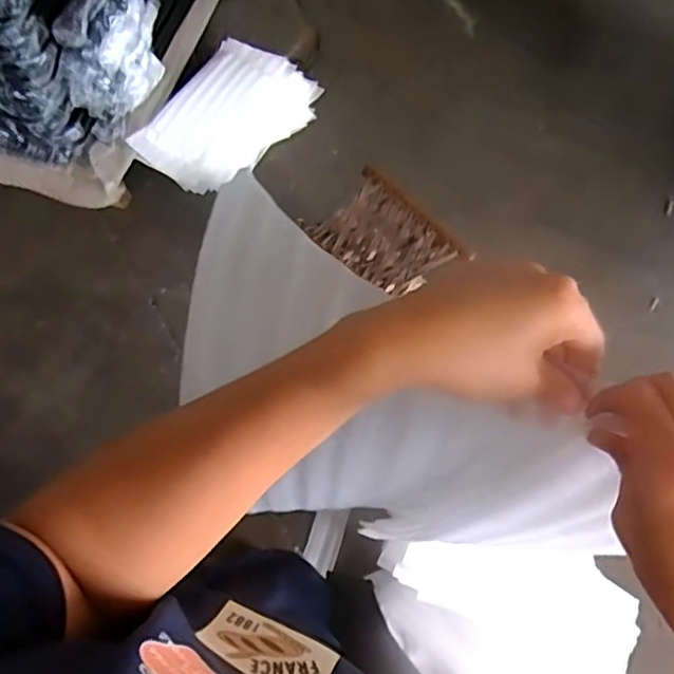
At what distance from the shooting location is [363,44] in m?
1.713

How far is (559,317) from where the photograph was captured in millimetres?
269

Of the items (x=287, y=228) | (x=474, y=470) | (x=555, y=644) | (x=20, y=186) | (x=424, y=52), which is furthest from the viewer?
(x=424, y=52)

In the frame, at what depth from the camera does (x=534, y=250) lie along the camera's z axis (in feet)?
4.948

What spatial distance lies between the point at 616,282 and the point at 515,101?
59.8 cm

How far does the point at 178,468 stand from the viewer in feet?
0.899

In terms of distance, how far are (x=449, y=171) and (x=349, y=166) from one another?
25.8 cm

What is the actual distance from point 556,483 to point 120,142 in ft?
4.381

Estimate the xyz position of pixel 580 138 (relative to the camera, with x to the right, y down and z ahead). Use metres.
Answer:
(0.652, -0.530, 1.689)

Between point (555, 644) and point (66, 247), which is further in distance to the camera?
point (66, 247)

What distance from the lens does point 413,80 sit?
1.725 m

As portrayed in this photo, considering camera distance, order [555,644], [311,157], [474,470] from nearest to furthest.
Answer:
1. [474,470]
2. [555,644]
3. [311,157]

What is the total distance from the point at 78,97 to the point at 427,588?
3.881ft

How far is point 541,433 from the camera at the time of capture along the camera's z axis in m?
0.325

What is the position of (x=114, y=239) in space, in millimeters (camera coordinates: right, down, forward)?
(-544, -239, 1543)

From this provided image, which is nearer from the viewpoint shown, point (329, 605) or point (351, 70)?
point (329, 605)

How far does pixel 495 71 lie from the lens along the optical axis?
176.1 cm

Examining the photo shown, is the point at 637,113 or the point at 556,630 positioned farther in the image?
the point at 637,113

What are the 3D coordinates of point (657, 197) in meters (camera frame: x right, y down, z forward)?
(0.806, -0.352, 1.586)

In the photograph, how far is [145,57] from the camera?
1407 millimetres

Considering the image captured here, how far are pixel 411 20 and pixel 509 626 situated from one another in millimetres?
1530

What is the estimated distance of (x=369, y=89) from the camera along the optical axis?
168.4 cm

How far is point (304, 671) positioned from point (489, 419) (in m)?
0.153
